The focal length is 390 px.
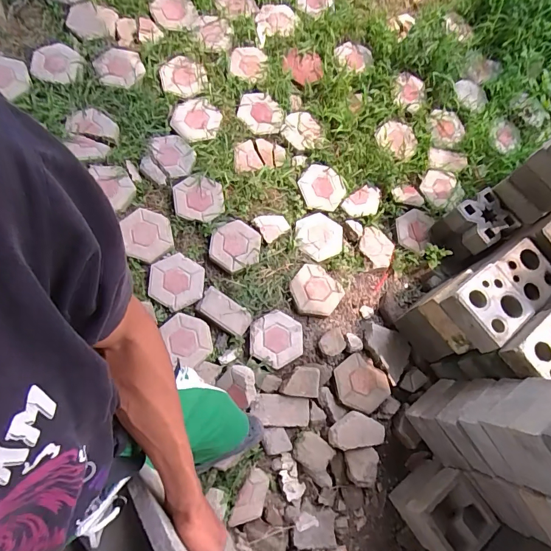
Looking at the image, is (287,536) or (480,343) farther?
(287,536)

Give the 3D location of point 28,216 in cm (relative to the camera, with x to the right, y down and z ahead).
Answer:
(-10.2, -2.4, 16.0)

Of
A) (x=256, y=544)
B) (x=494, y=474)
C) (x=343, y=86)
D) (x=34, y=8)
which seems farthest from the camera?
(x=343, y=86)

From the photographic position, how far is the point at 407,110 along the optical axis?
1.73 meters

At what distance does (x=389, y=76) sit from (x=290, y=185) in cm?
73.1

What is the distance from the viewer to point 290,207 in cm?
160.4

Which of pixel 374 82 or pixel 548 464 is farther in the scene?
pixel 374 82

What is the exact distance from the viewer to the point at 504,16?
1870mm

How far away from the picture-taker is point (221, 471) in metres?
1.29

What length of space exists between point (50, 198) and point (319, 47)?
198.2 centimetres

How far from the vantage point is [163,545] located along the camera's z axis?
435 mm

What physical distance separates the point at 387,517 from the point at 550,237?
1.08 metres

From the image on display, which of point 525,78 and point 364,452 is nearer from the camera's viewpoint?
point 364,452

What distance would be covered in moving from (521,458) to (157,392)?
3.096 feet

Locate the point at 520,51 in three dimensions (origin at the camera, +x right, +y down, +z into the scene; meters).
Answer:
(1.194, -1.088, 1.882)

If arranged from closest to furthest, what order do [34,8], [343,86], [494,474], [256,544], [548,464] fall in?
[548,464]
[494,474]
[256,544]
[34,8]
[343,86]

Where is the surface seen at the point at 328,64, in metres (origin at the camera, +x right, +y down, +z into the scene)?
(0.242, -0.972, 1.779)

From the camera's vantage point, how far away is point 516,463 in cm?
96.8

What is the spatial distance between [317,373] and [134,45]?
1459mm

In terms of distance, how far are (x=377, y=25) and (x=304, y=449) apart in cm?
198.3

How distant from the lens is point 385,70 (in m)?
1.77

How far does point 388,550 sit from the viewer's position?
52.02 inches

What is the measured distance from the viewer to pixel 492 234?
1.48 meters
